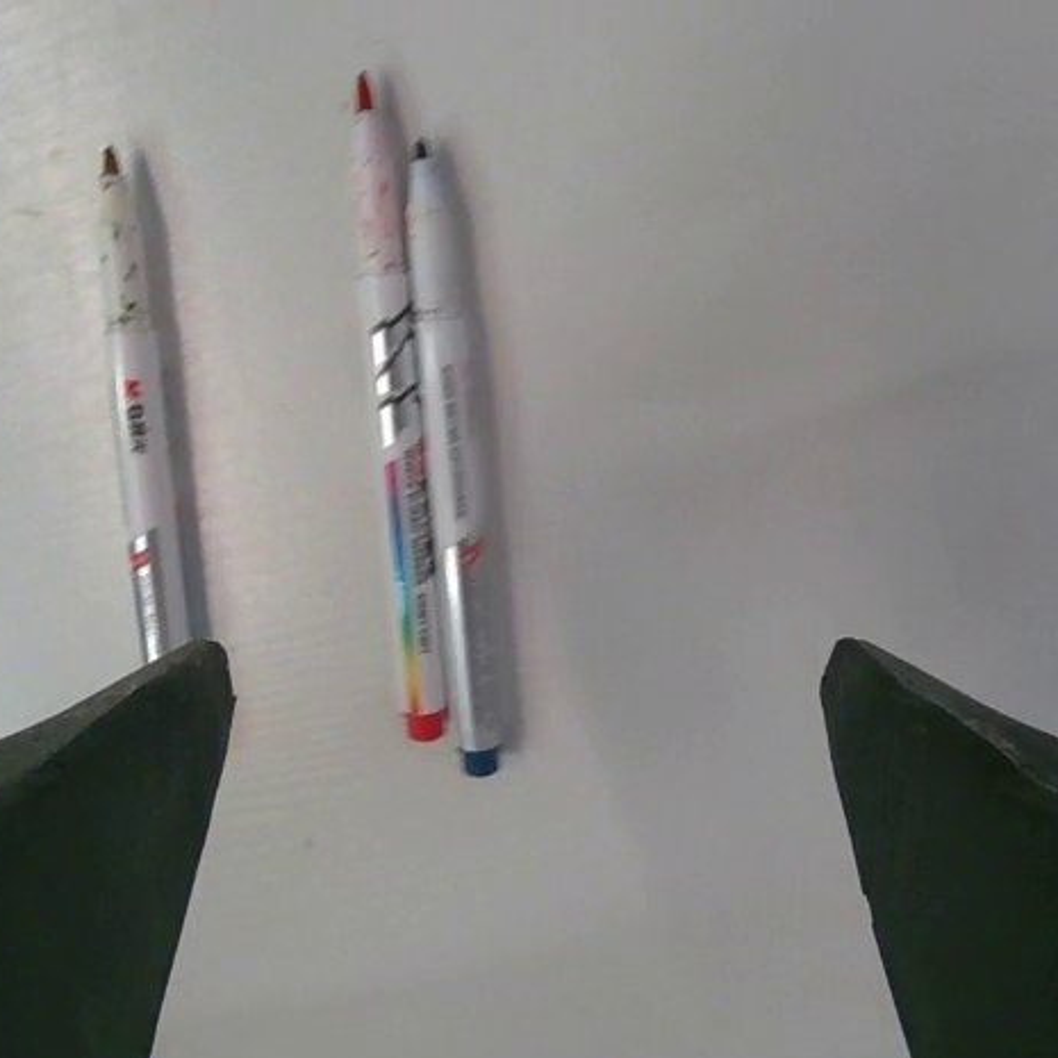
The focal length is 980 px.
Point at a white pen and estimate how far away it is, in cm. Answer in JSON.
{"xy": [447, 346], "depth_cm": 19.5}
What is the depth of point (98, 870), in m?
0.103
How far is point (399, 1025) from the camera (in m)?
0.254
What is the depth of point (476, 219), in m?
0.190
